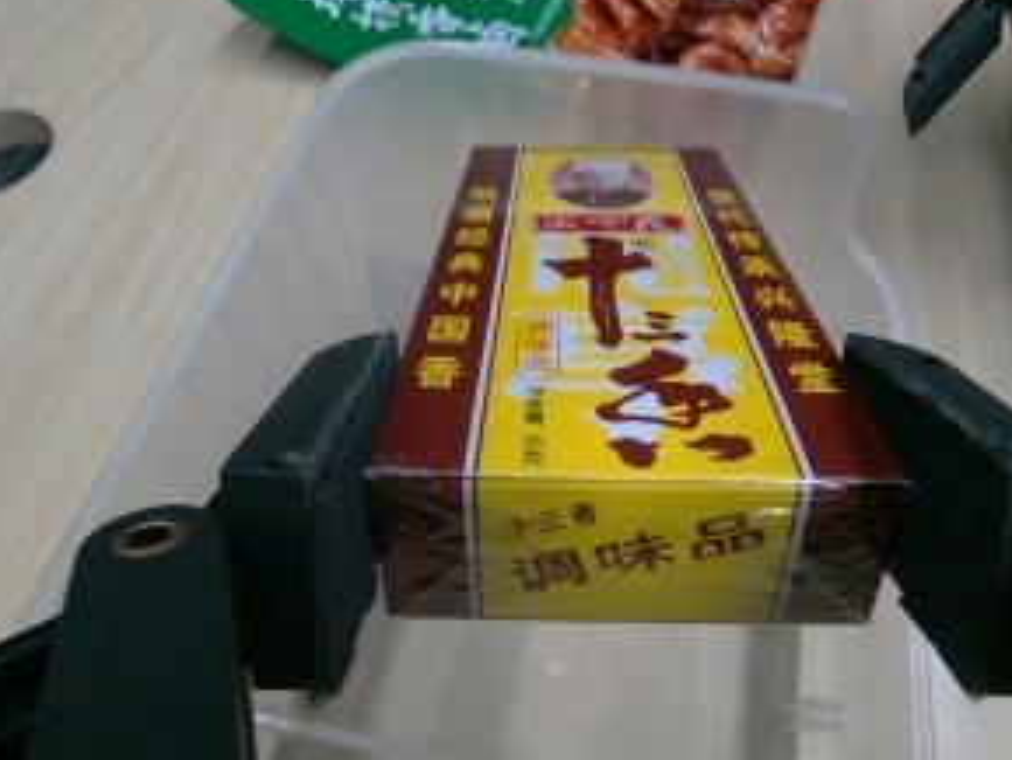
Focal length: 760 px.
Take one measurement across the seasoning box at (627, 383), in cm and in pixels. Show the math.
True size ≈ 5.3 cm
Edges: (398, 379), (850, 387)
Apparent size = sqrt((850 - 398)^2 + (387 - 379)^2) = 452 px
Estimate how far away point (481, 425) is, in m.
0.082
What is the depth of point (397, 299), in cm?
19.9
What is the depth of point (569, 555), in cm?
8.0
